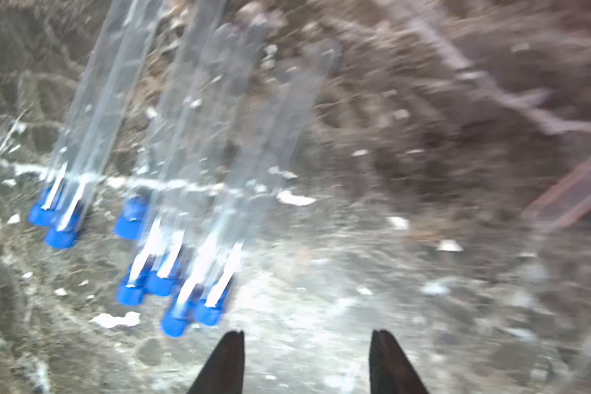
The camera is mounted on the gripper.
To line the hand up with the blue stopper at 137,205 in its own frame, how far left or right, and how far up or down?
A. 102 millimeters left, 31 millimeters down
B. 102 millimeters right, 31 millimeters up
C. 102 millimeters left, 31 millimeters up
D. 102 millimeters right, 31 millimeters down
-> A
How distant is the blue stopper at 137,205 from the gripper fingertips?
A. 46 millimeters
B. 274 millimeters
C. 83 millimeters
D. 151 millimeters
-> D
